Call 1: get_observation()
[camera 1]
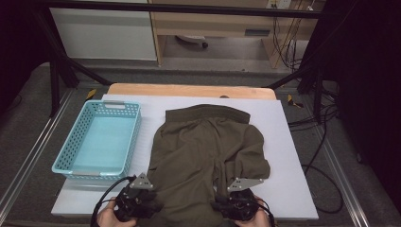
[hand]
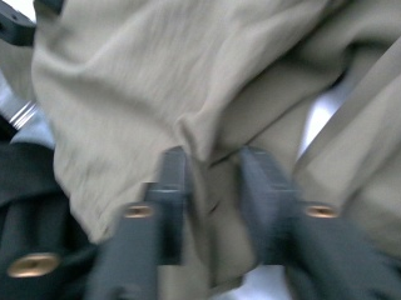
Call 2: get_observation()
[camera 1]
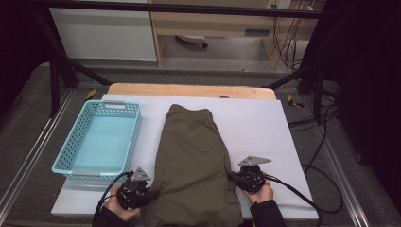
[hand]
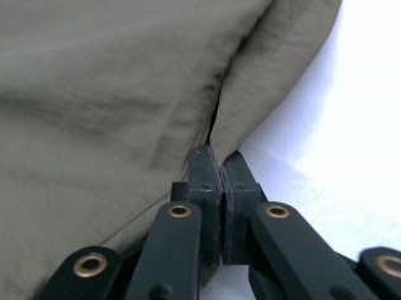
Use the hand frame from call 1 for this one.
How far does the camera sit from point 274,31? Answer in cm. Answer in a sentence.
Along the camera's viewing axis, point 274,31 is 10.2 cm out.

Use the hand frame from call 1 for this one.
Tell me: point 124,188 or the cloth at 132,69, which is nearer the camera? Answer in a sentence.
Measured from the camera, the closer of point 124,188 and the cloth at 132,69 is point 124,188.

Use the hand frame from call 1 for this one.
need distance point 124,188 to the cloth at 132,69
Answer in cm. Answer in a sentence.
As the crow flies, point 124,188 to the cloth at 132,69 is 6.7 cm.

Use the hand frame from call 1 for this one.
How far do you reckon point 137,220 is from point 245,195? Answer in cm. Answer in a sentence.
The distance from point 137,220 to point 245,195 is 4.1 cm.

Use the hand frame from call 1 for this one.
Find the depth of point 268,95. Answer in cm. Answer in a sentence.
Measured from the camera, point 268,95 is 11.5 cm away.

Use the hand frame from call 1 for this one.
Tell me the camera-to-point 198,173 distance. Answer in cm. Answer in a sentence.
Seen from the camera, point 198,173 lies at a depth of 9.9 cm.

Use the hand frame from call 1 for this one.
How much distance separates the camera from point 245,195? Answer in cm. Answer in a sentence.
Looking through the camera, point 245,195 is about 9.3 cm away.

